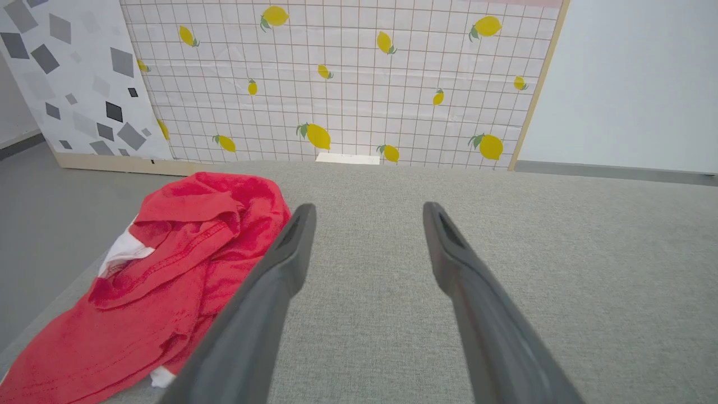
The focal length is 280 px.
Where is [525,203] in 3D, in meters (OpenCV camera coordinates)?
(0.223, 0.017, 0.357)

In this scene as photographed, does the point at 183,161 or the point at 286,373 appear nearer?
the point at 286,373

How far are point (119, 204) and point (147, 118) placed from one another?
32.9 centimetres

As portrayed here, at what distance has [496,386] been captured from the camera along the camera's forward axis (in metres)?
0.061

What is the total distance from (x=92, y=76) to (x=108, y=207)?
0.457m

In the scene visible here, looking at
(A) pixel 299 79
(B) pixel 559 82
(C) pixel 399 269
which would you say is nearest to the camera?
(C) pixel 399 269

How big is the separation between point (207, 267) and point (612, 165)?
4.840ft

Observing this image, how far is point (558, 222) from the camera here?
324 mm

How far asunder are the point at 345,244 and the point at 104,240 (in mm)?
934

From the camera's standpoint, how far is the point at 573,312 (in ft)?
0.732

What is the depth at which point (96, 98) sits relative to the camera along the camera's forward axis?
0.942 m

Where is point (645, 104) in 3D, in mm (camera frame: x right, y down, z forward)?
(1062, -317, 951)

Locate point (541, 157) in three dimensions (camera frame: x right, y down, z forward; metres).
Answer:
(0.751, -0.138, 1.103)

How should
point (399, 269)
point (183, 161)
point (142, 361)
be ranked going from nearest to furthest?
point (142, 361) < point (399, 269) < point (183, 161)

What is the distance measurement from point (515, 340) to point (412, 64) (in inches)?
33.94

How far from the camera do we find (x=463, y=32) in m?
0.757

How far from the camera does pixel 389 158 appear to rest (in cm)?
98.2

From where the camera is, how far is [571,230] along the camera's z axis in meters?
0.312

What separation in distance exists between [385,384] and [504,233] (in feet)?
0.689

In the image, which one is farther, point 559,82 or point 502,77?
point 559,82

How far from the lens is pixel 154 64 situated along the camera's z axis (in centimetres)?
86.5

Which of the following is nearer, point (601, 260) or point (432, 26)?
point (601, 260)

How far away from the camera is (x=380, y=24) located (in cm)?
76.3
